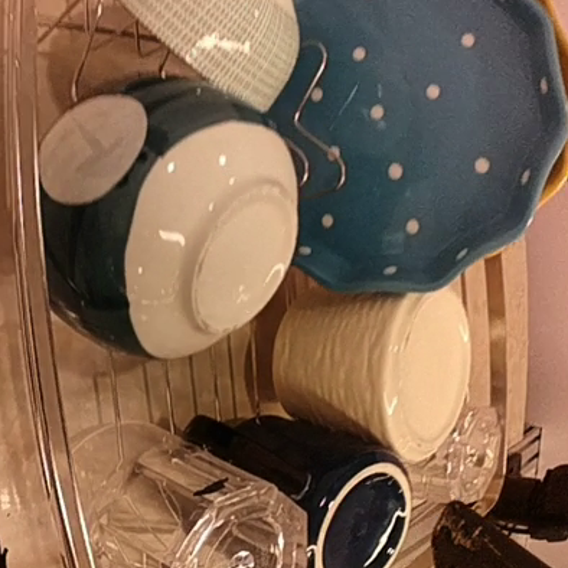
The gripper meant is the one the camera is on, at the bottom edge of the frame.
* **fingertip distance (the rack at <84, 385>):** 17.2 cm
* **TCP correction for the blue plate at <436, 100>:** right: 10.4 cm / up: 7.4 cm
* **fingertips to the blue plate at <436, 100> along approach axis:** 16.1 cm
